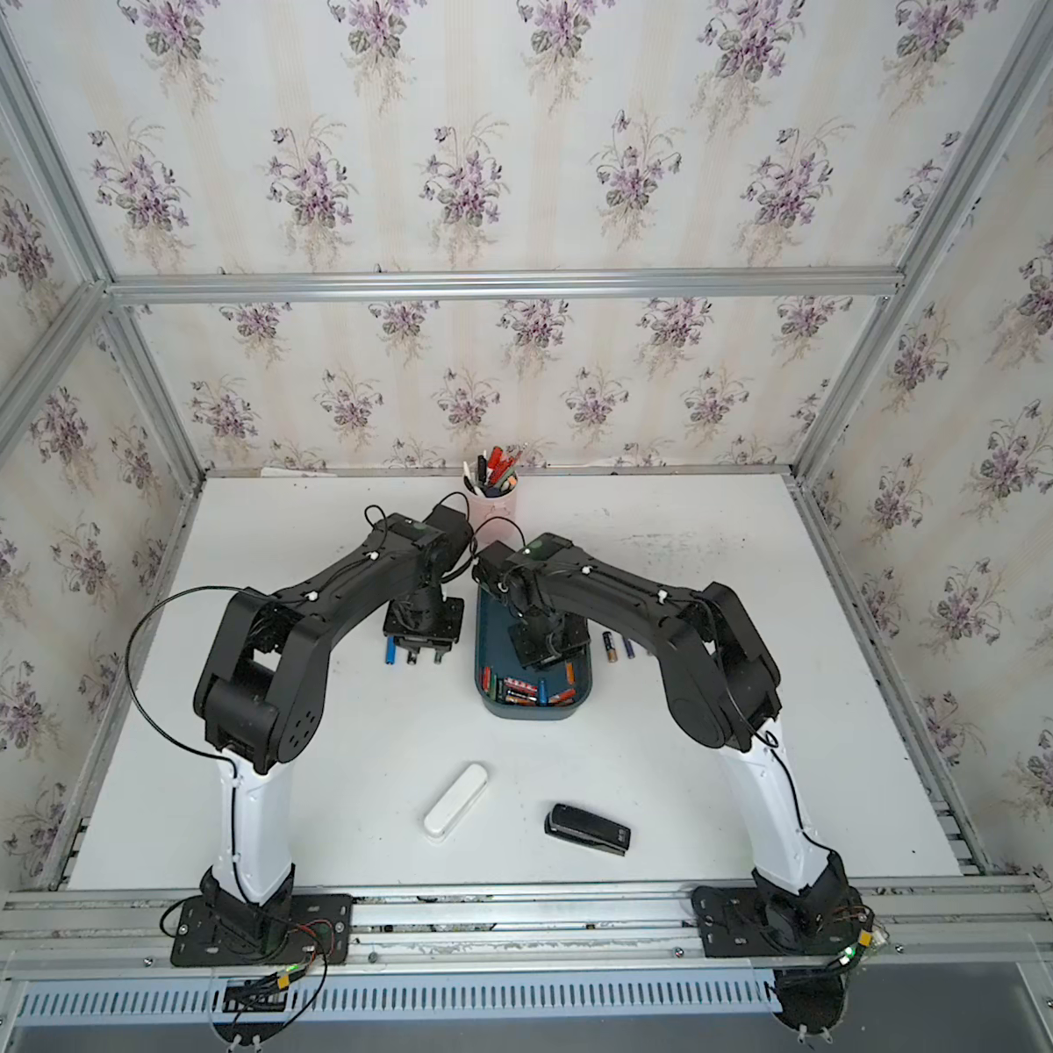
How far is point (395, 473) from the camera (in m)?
1.261
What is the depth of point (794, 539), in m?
1.150
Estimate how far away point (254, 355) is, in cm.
107.6
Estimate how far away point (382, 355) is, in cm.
108.3
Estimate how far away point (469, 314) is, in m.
1.031
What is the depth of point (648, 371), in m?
1.126
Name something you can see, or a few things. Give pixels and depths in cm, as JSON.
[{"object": "black stapler", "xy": [563, 820], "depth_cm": 79.1}, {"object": "pens in cup", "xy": [494, 476], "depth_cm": 109.1}, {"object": "white rectangular case", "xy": [441, 817], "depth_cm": 79.6}]
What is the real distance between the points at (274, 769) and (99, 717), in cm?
57.7
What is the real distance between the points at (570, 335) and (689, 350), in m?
0.208
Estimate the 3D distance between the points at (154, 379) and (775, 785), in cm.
107.1
